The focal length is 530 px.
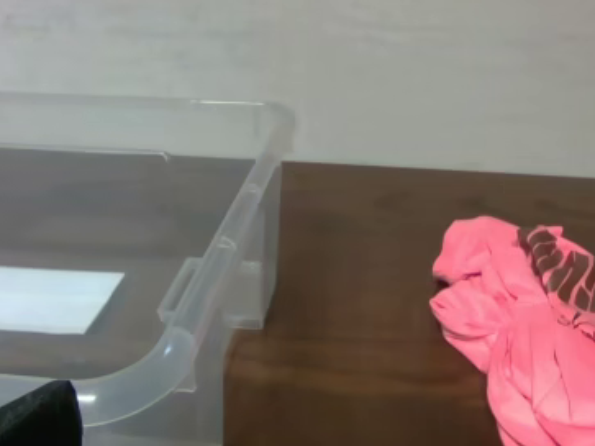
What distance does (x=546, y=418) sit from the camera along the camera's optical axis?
260mm

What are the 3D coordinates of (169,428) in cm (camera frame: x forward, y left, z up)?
(19.4, 4.6, -7.4)

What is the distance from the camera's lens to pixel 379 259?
17.50 inches

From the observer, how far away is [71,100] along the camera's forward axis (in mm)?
392

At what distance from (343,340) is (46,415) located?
28.7 cm

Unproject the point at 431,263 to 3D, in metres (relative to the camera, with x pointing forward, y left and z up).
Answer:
(0.437, -0.113, -0.034)

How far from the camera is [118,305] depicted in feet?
1.262

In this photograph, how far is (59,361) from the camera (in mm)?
339

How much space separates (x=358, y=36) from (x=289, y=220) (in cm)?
20.7

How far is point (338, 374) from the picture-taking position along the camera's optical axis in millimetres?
332

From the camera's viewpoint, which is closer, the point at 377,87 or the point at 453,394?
the point at 453,394

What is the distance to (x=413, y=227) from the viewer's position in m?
0.491

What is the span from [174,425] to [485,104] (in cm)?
48.3

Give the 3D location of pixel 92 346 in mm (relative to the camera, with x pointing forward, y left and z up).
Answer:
(349, 130, -79)

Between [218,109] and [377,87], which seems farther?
[377,87]

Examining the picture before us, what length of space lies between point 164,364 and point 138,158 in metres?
0.272

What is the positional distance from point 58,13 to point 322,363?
0.485m

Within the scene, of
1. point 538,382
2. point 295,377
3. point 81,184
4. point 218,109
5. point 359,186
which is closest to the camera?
point 538,382

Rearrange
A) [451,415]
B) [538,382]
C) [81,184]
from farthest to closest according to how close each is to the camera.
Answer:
[81,184] → [451,415] → [538,382]

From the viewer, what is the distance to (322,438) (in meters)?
0.290

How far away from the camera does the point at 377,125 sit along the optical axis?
0.593m

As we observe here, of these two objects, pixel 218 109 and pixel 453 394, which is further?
pixel 218 109
